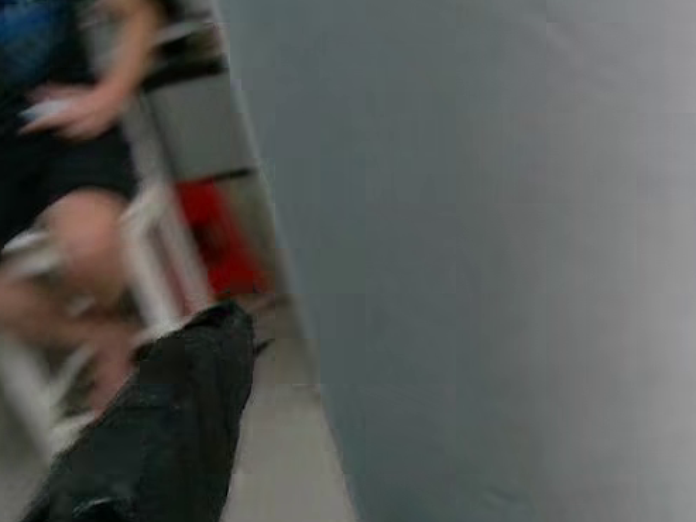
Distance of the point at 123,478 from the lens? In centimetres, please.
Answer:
I'd say 6.1 centimetres.
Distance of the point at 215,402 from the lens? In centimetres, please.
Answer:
The camera is 8.1 centimetres from the point at 215,402.
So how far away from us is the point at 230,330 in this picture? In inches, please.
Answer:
Maybe 3.8 inches.
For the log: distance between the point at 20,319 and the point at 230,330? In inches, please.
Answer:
It comes to 40.2 inches.
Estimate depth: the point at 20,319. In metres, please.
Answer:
Roughly 0.965 metres.
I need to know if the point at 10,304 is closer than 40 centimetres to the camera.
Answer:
No.
